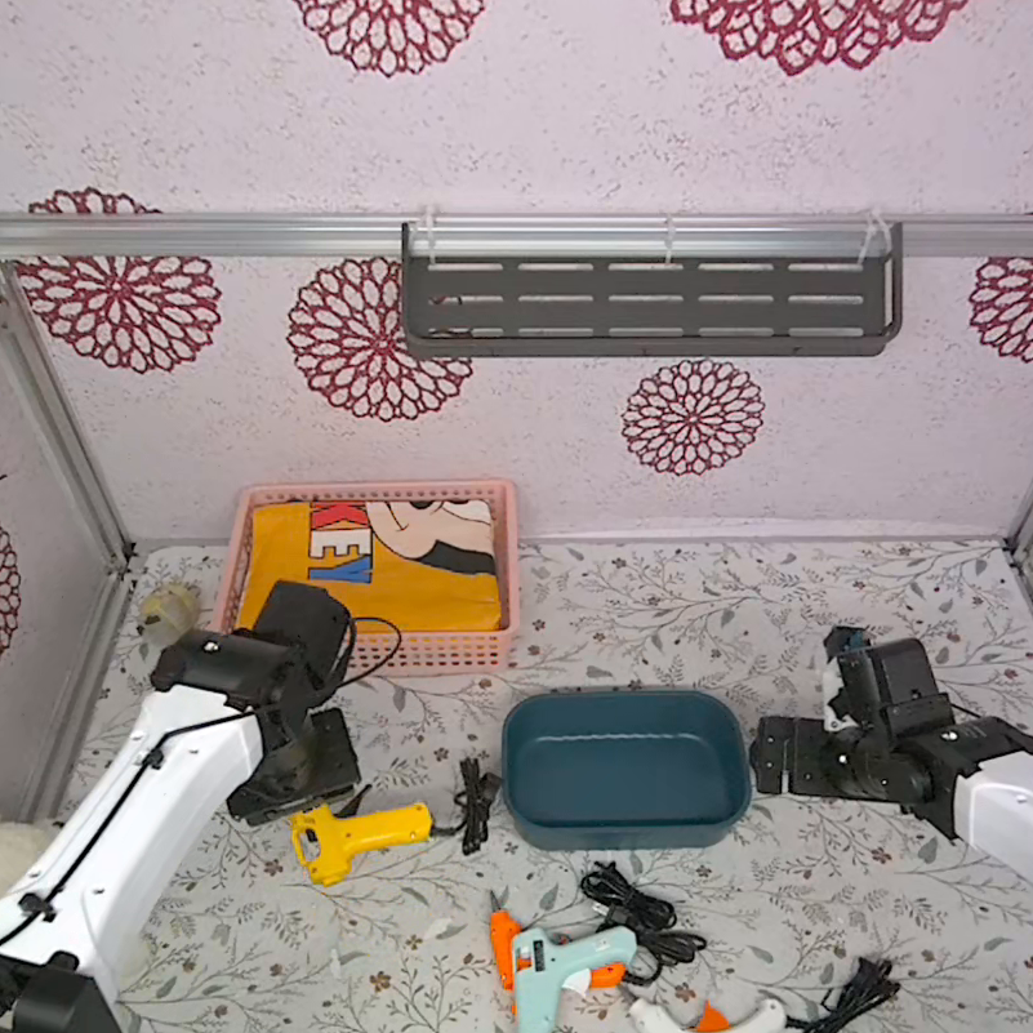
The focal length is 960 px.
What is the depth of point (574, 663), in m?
1.13
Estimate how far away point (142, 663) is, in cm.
112.7
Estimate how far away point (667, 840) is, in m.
0.97
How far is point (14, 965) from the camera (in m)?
0.44
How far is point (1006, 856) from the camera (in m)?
0.59
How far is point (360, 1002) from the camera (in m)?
0.87
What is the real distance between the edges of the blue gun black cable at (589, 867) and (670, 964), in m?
0.12
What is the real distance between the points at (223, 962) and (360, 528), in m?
0.51
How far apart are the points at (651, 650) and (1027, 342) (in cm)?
54.3
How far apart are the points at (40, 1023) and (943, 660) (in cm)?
100.8
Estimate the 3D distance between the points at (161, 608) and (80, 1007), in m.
0.75
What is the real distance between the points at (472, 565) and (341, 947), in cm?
44.8
